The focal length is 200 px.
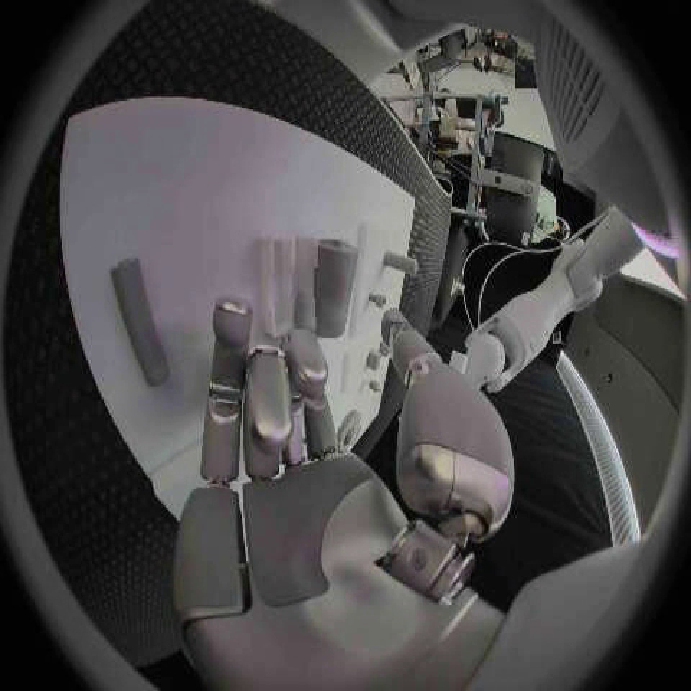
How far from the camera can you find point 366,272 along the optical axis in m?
0.212

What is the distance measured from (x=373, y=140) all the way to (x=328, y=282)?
148mm

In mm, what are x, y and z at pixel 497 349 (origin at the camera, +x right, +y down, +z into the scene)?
(288, 6, 290)

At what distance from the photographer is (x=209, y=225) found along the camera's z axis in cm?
8.4

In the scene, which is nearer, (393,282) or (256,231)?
(256,231)

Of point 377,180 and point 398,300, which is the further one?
point 398,300

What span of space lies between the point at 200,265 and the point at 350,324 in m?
0.164

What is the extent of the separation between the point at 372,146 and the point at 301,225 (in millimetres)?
120

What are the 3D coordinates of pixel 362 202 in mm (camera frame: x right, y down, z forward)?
(22, -115, 176)

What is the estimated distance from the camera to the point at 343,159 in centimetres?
14.0

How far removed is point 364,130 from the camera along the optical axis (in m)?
0.149

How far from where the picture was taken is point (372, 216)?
7.72 inches

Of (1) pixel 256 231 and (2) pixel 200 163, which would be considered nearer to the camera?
(2) pixel 200 163

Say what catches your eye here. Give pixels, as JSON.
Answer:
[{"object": "long grey bar", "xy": [138, 321]}]

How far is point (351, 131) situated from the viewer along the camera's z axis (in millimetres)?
137

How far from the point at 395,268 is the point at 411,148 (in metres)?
0.170

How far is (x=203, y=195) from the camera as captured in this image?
0.075 metres

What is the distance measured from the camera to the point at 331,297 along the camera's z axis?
0.472 feet
